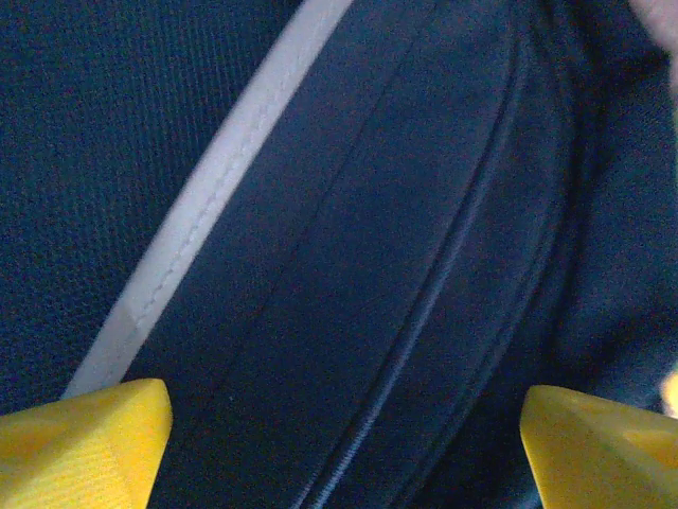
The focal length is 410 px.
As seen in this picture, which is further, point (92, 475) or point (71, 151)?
point (71, 151)

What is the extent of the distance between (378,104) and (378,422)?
0.088 meters

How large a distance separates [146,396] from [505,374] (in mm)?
97

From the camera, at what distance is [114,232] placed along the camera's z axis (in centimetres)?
10.0

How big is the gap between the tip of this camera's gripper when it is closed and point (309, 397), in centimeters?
1.3

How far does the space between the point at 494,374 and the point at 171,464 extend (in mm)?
89

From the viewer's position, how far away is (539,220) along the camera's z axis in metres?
0.128

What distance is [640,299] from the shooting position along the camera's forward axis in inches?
4.90

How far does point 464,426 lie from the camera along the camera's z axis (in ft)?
0.387

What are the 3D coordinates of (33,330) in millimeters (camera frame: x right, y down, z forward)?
(-71, 18, 94)

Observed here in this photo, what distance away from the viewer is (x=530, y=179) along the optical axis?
0.129 metres

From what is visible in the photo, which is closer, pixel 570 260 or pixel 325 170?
pixel 325 170

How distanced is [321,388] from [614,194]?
0.372 feet

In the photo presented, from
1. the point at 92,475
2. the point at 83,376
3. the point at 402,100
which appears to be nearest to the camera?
the point at 92,475

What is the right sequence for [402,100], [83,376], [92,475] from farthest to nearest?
1. [402,100]
2. [83,376]
3. [92,475]

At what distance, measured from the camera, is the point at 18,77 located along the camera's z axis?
10.1 cm

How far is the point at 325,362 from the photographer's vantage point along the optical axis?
0.105m

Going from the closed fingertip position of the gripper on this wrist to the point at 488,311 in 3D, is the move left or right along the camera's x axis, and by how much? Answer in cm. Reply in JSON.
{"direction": "right", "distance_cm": 4.2}

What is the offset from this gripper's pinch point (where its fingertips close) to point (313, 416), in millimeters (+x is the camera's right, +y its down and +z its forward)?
(-8, 6, 9)

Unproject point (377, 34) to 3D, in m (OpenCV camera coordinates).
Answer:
(0.011, -0.064, 0.119)

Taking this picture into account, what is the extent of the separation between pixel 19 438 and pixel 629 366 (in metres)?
0.149

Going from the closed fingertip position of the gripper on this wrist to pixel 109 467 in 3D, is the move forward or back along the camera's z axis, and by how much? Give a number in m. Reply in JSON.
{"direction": "back", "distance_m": 0.021}

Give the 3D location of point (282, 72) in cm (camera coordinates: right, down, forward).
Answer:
(-1.5, -4.8, 11.0)

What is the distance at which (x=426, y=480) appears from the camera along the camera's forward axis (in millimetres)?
115

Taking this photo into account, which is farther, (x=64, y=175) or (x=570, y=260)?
(x=570, y=260)

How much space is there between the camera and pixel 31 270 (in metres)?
0.096

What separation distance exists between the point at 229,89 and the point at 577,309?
12.2 centimetres
